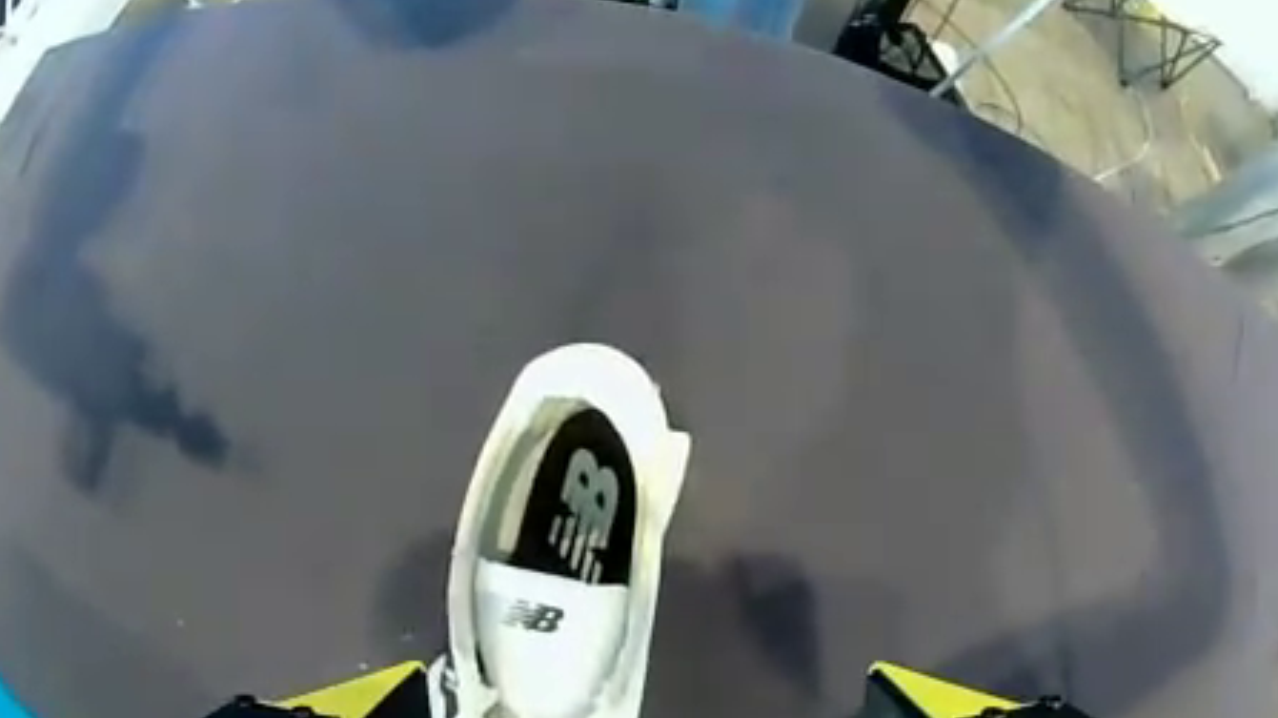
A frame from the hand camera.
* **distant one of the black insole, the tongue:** The black insole
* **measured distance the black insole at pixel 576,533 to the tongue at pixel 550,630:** 6.6 centimetres
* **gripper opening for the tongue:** 5.0 centimetres
